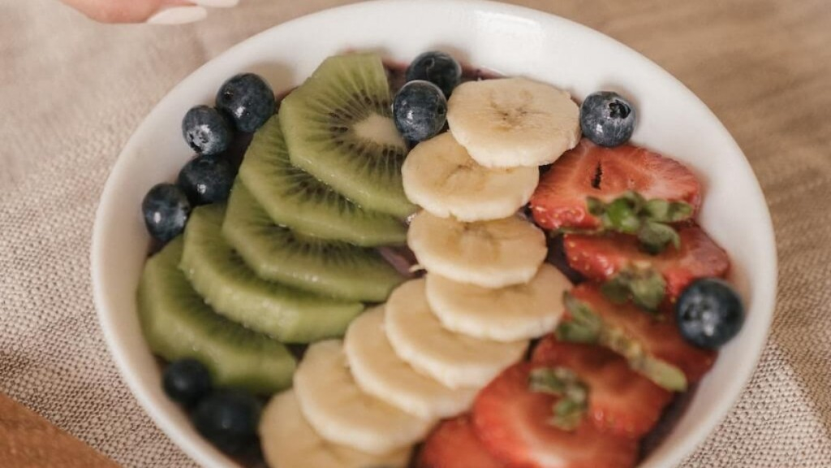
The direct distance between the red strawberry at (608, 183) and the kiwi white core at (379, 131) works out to 0.06 meters.
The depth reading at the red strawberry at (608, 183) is 0.33 meters.
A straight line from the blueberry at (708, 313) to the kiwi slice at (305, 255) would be 0.09 meters long.
